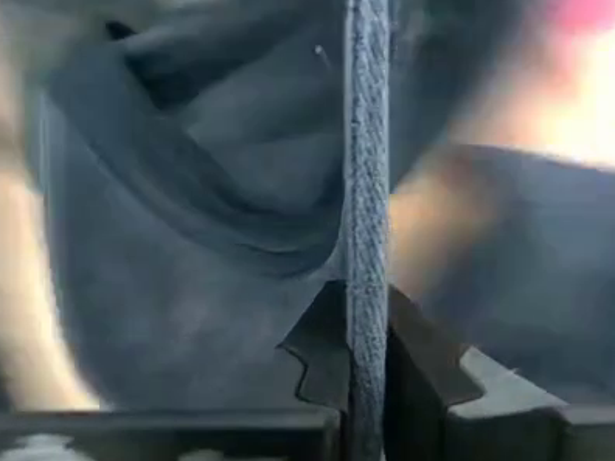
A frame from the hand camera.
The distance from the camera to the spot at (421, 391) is 2.6 inches.
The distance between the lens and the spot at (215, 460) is 1.4 inches.
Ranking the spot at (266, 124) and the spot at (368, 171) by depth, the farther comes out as the spot at (266, 124).
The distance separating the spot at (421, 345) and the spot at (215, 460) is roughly 1.8 inches.
